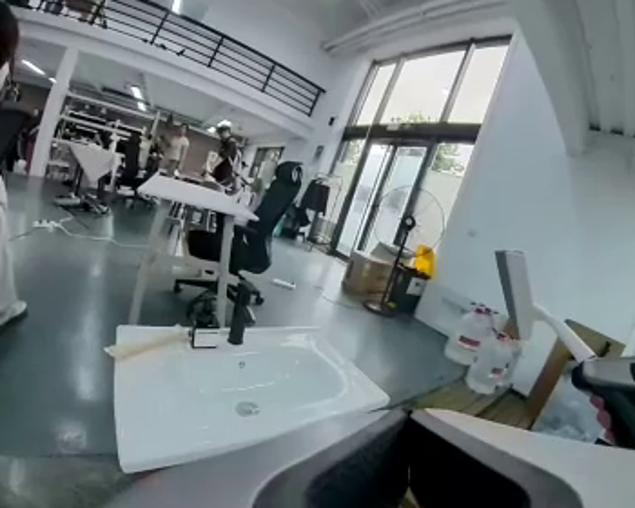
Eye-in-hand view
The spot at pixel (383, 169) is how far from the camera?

I'd say 4668 mm.

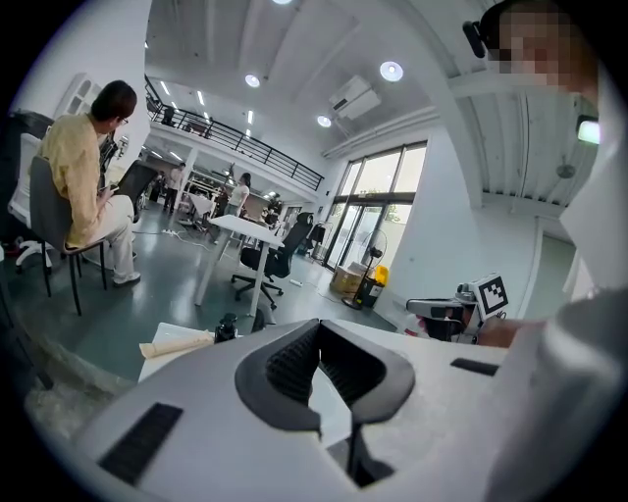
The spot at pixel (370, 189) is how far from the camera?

I'd say 4316 mm.

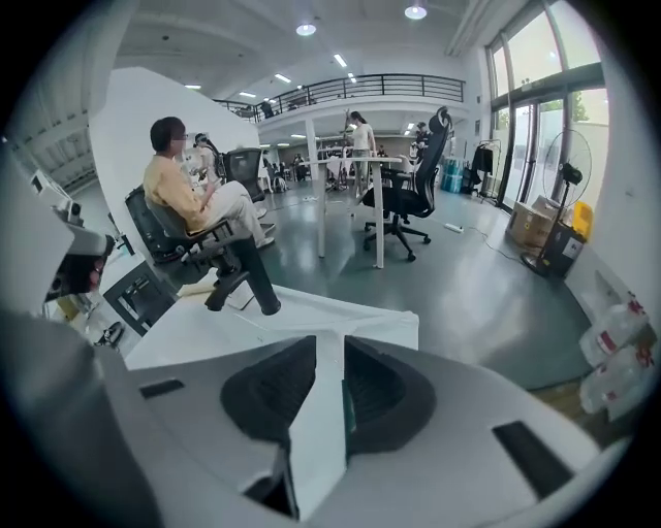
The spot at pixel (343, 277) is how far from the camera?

I'd say 1083 mm.

